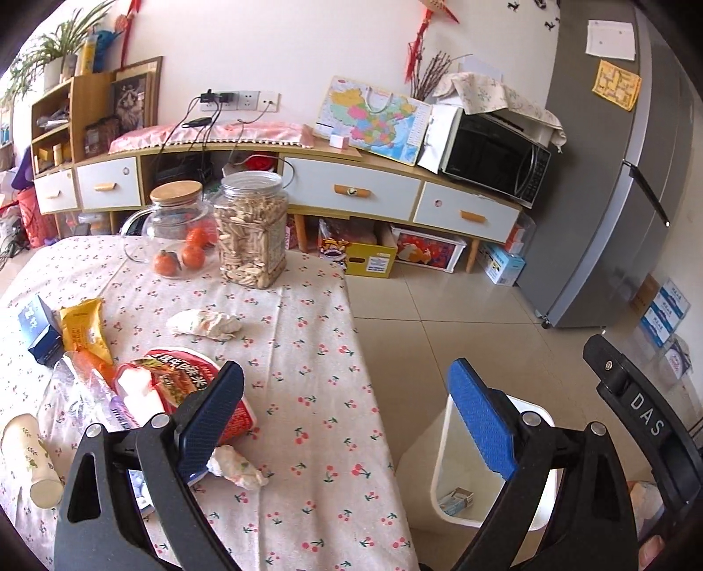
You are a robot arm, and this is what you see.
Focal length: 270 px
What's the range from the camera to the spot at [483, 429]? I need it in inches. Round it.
3 inches
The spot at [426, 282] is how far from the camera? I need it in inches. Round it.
41 inches
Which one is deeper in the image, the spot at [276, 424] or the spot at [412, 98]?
The spot at [412, 98]
